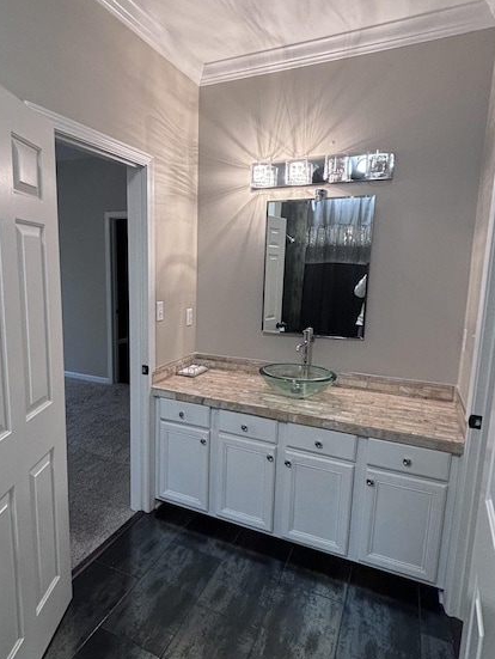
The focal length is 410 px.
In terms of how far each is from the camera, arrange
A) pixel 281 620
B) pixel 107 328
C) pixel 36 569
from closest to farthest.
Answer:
pixel 36 569 < pixel 281 620 < pixel 107 328

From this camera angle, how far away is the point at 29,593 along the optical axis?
1.43 metres

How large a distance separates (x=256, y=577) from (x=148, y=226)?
1943 mm

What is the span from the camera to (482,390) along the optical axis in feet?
6.18

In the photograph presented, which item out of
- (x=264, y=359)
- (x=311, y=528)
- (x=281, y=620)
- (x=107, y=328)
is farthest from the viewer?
(x=107, y=328)

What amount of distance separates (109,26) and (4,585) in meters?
2.38

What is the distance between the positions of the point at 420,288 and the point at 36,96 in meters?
2.11

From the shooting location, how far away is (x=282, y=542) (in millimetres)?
2431

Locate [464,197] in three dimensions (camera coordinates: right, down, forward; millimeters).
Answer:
(1112, -689, 2335)

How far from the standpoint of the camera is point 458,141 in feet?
7.61

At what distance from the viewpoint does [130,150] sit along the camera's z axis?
6.92ft

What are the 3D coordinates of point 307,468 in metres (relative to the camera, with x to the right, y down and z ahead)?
(0.30, 0.72, 2.20)

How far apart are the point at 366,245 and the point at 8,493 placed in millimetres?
2169

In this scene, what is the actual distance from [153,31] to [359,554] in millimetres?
2921

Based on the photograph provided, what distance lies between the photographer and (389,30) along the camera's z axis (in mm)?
2299

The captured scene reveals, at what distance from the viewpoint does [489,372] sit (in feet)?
6.09

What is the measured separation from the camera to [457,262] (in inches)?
93.2

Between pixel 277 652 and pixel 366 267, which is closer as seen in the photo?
pixel 277 652

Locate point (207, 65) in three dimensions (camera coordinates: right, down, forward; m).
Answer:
(-0.27, -1.68, 2.63)

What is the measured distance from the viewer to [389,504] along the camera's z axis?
6.84 feet

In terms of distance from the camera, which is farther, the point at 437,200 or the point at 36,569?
the point at 437,200

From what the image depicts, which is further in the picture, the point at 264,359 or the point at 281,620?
the point at 264,359

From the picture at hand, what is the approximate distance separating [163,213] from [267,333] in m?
1.02
